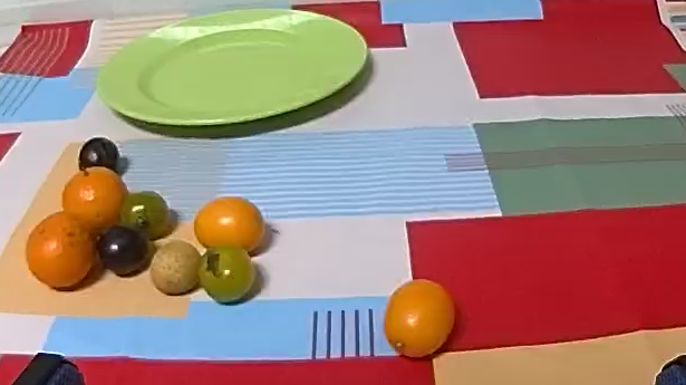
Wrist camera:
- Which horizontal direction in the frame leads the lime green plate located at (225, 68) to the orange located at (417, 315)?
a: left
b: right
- b
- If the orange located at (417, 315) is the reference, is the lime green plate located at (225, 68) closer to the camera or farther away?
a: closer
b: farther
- b
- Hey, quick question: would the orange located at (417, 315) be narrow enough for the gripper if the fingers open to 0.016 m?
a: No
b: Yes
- a
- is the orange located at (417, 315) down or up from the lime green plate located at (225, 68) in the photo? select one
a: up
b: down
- b
